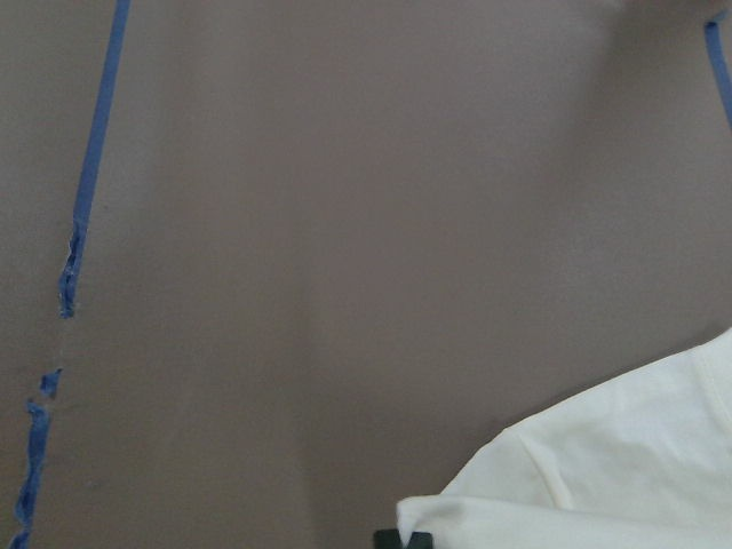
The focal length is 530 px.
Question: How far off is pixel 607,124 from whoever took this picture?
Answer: roughly 329 mm

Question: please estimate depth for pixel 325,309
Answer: roughly 288 mm

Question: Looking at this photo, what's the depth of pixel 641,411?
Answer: roughly 265 mm

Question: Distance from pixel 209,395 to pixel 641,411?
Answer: roughly 218 mm

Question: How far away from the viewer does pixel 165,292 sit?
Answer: roughly 292 mm

